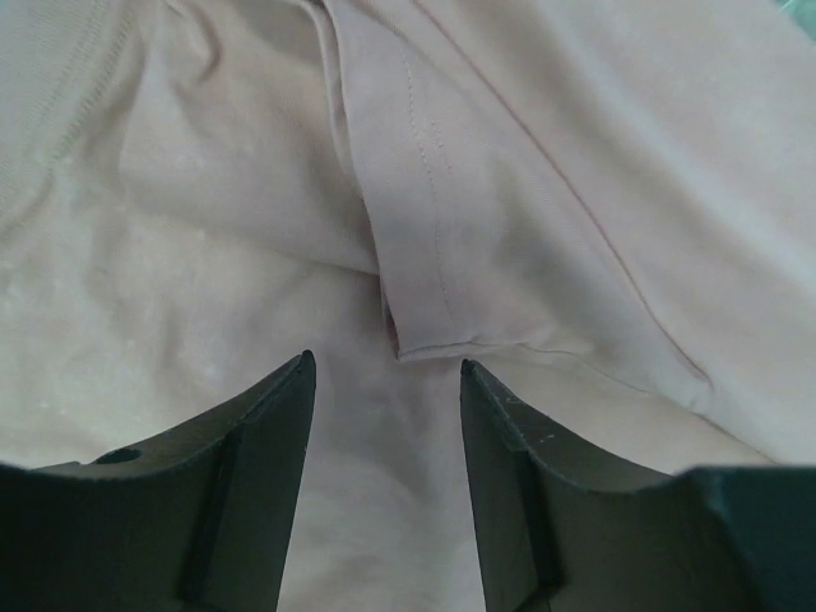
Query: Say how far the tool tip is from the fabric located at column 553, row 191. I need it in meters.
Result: Straight-line range from the fingertips to the fabric located at column 553, row 191: 0.081 m.
